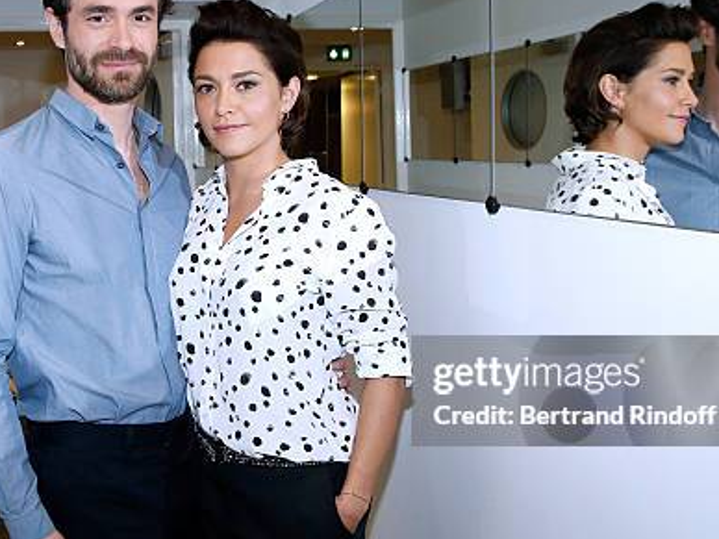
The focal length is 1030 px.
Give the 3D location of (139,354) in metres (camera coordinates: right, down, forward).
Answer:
(-0.39, 0.15, 1.82)

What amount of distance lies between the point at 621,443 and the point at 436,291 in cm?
85

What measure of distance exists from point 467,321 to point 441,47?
1.91 ft

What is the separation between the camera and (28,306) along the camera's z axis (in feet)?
5.80

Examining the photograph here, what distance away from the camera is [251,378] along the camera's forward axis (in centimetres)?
176

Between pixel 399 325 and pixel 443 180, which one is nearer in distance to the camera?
pixel 399 325

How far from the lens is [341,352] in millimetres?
1831

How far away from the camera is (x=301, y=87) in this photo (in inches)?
78.4

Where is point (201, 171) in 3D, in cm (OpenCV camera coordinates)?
(-103, -64, 662)

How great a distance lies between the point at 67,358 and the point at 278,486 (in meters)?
0.43

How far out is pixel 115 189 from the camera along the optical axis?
184 centimetres

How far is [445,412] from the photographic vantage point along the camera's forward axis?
223cm

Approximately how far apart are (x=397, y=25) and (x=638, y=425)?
1322 millimetres

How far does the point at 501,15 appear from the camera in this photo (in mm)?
1848

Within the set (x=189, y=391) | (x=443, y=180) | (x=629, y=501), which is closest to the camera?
(x=629, y=501)

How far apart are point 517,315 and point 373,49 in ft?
3.42

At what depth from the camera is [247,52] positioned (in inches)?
74.3

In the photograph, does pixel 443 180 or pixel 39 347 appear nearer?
pixel 39 347

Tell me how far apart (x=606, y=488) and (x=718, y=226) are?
53 centimetres

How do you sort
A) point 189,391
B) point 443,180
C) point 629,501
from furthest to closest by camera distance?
point 443,180
point 189,391
point 629,501

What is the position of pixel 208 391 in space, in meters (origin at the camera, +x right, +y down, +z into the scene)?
(-0.27, 0.22, 1.82)

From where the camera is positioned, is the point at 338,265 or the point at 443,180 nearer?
the point at 338,265

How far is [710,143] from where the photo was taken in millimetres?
1245
